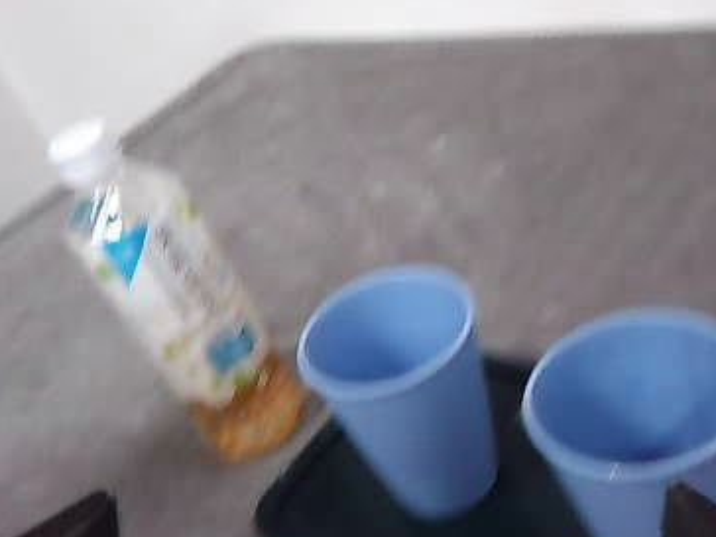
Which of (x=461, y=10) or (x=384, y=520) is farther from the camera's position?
(x=461, y=10)

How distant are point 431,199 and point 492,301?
0.141 m

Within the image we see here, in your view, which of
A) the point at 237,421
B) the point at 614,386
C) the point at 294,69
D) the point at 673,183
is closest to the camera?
the point at 614,386

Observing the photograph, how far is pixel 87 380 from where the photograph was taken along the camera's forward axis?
64.2 centimetres

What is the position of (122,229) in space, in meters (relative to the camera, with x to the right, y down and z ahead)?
(-0.115, -0.019, 0.439)

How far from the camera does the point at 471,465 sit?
412 mm

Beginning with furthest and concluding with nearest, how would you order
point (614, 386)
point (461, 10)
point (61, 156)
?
point (461, 10) > point (61, 156) > point (614, 386)

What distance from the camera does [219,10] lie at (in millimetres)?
1068

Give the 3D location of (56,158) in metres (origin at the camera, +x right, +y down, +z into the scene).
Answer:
(-0.145, -0.053, 0.437)

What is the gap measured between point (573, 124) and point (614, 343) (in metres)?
0.369

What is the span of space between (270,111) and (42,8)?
536 millimetres

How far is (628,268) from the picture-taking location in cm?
53.6

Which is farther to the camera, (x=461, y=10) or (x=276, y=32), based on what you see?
(x=276, y=32)

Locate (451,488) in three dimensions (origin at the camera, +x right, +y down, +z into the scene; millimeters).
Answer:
(44, 105, 415)

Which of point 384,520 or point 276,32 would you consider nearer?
point 384,520

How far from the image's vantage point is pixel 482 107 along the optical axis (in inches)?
30.10

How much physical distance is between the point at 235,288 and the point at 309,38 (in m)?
0.587

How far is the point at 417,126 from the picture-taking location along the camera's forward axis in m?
0.775

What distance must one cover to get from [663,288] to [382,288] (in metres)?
0.194

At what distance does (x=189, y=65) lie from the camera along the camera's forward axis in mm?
1167

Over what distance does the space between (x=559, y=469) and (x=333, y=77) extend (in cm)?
67.4

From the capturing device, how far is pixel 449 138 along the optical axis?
2.424 feet

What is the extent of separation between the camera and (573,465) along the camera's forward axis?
0.993 feet
